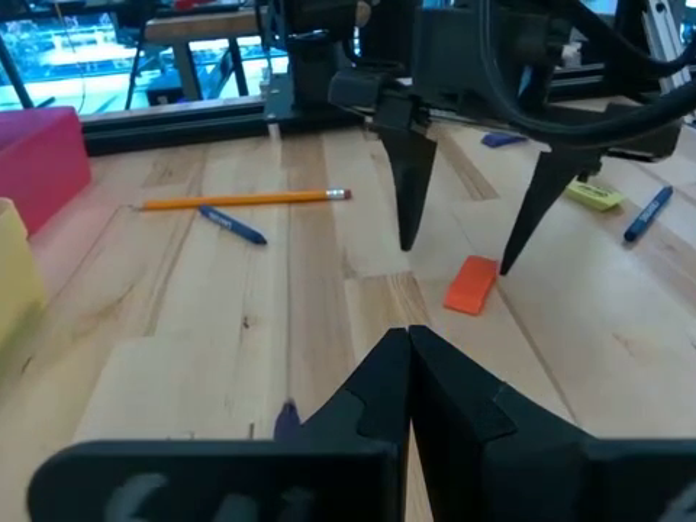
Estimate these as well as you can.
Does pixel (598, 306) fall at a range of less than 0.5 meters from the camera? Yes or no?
yes
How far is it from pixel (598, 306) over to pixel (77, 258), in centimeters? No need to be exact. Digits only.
35
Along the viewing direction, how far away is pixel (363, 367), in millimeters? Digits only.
82
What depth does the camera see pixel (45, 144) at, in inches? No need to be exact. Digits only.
16
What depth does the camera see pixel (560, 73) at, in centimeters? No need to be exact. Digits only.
57
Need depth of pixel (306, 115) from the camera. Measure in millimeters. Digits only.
519
